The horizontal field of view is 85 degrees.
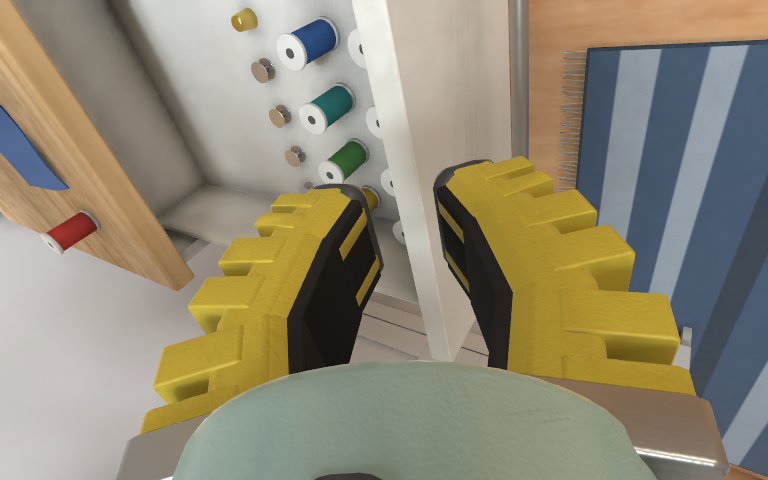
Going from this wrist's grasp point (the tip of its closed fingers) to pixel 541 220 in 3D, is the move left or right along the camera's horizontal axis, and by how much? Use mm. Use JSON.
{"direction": "right", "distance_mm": 26}

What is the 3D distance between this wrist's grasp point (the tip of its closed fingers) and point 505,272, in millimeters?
42

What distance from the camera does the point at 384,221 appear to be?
45.8cm

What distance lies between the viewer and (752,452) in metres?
1.174

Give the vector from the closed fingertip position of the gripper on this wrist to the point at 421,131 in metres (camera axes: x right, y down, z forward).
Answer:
(0.014, -0.058, 0.107)

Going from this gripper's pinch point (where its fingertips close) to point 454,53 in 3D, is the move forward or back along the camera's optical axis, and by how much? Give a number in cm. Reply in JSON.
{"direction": "forward", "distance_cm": 12.2}

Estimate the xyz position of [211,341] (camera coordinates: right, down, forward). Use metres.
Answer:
(-0.032, 0.019, 0.078)

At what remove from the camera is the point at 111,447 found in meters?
1.008

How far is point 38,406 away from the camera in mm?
862

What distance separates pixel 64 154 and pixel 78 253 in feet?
1.935

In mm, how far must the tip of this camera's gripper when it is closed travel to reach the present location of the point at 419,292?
183

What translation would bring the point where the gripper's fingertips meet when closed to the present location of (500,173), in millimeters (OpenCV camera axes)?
(22, -16, -15)

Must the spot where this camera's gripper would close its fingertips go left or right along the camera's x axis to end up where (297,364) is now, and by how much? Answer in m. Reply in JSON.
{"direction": "left", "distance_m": 0.021}

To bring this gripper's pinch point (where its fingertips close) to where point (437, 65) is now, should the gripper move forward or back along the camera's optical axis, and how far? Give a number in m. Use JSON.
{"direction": "forward", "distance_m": 0.108}

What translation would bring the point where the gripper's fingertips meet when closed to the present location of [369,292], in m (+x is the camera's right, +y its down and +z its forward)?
(-0.011, 0.015, 0.004)

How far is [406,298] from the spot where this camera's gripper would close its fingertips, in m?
0.255

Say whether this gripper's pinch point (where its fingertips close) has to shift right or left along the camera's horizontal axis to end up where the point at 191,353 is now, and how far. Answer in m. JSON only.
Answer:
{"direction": "left", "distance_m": 0.041}

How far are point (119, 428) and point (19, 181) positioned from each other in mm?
728

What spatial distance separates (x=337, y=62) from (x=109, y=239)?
346 mm

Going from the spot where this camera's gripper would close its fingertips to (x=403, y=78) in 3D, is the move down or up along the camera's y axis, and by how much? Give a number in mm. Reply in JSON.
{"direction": "up", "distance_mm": 77}
